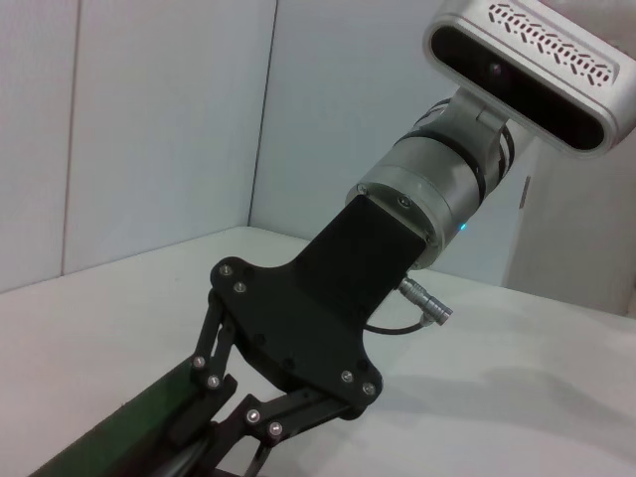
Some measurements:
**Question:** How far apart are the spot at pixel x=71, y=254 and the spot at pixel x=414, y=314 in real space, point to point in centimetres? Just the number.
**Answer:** 35.6

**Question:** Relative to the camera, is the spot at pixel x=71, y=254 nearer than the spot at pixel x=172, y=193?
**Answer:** Yes.

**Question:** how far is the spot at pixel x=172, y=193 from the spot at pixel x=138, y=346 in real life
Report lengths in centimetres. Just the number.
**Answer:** 29.1

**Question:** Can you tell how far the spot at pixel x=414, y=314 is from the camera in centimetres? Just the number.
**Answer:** 65.3

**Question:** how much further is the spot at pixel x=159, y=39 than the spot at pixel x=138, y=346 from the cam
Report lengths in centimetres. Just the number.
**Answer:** 16.5

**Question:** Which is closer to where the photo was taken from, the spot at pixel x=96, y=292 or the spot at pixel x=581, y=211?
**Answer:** spot at pixel x=96, y=292

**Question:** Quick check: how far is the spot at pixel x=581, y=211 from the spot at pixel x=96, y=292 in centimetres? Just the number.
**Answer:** 87.0

